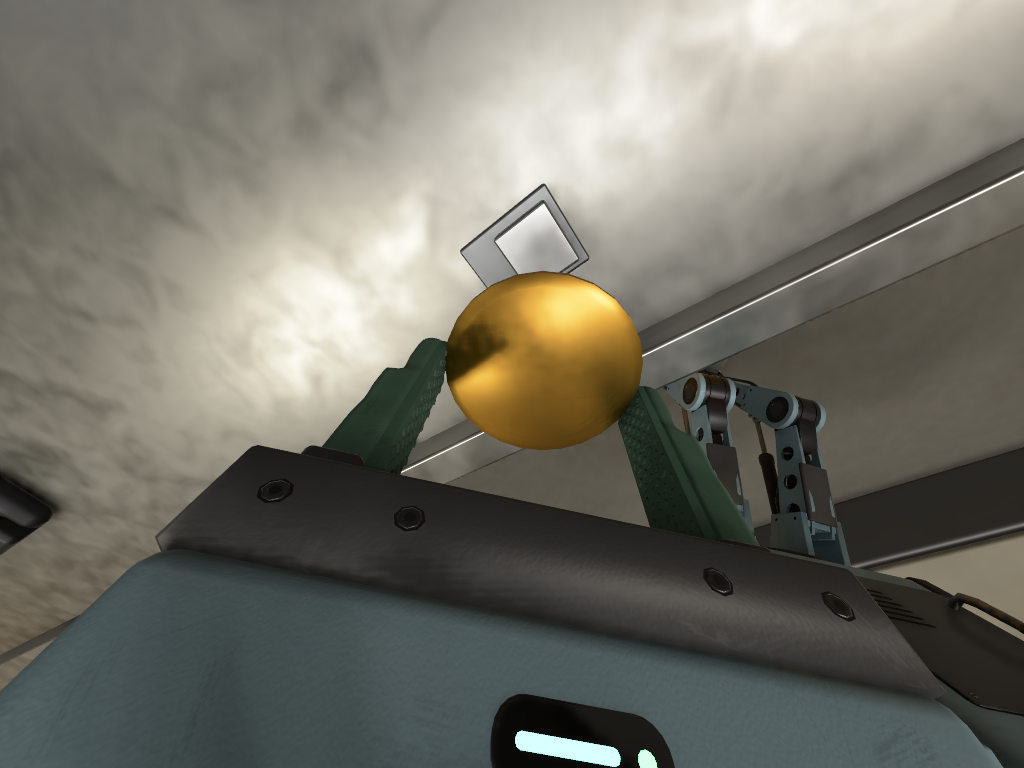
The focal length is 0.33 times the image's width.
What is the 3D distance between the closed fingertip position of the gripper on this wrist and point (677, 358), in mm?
269

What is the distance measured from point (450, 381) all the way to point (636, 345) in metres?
0.072

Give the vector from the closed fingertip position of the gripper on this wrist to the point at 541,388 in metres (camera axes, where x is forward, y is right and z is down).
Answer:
(-0.008, 0.001, 0.002)

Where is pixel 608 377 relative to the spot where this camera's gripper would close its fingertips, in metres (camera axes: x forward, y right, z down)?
(-0.012, 0.026, -0.002)

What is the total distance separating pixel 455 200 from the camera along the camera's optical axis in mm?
360

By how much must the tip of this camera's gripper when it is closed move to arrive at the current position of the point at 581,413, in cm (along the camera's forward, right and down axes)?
(-0.4, 1.8, 1.2)

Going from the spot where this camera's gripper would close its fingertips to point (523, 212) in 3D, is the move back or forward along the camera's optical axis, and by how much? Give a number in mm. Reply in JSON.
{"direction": "forward", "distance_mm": 186}

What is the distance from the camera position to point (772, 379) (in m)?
1.358

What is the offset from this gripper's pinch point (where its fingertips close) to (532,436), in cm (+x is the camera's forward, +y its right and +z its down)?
(0.3, -0.2, 2.2)

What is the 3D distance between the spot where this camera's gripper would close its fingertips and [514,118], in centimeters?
28.9

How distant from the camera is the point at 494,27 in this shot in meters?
0.296

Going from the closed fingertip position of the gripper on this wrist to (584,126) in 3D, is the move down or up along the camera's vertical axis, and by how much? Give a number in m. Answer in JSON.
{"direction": "up", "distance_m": 0.225}

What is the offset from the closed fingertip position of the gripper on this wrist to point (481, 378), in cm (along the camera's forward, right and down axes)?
(-0.9, -2.2, -0.2)

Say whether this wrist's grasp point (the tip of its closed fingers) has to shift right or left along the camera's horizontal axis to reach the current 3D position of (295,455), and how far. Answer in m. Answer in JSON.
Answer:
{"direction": "left", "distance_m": 0.047}

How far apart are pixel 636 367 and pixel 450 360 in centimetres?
7.0

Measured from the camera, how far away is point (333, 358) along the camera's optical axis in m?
0.456

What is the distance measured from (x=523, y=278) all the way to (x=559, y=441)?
6.9cm

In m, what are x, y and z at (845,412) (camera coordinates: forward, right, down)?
(1.403, 1.262, 0.108)

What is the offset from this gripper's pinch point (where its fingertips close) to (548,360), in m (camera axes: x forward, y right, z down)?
(-0.014, 0.003, -0.009)

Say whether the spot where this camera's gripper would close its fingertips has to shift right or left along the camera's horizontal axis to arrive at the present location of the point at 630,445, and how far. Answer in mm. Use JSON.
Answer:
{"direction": "right", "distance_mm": 34}
